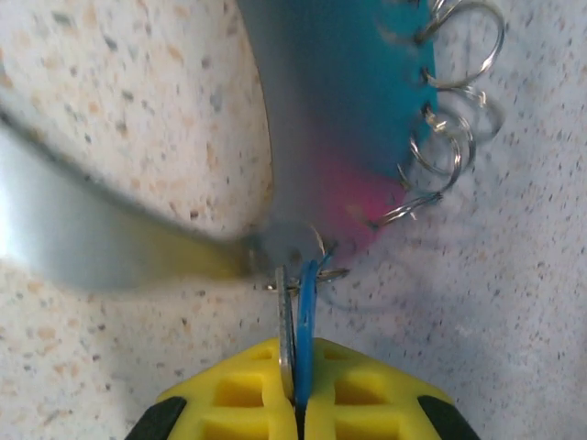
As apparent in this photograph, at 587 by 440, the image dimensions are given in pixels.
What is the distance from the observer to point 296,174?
98 mm

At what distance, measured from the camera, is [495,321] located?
170 mm

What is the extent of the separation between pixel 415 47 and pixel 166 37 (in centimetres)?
6.9

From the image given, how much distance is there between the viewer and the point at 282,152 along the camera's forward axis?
0.308ft

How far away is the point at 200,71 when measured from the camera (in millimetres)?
79

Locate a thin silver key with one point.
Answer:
(286, 316)

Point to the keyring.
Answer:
(312, 110)

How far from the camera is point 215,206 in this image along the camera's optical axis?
9.0 centimetres

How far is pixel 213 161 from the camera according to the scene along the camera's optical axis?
8.7cm

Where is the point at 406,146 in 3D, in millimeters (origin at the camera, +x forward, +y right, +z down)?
(112, 35, -24)

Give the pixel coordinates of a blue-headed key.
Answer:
(309,297)

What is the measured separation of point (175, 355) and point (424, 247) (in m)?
0.090

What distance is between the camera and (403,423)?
0.186 feet

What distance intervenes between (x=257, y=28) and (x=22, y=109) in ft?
0.167

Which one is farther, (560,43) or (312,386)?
(560,43)

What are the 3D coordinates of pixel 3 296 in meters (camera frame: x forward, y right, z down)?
(0.075, -0.062, 0.015)

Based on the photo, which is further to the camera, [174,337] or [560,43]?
[560,43]

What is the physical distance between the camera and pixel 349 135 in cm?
10.2

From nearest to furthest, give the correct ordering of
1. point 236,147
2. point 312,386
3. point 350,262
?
point 312,386
point 236,147
point 350,262
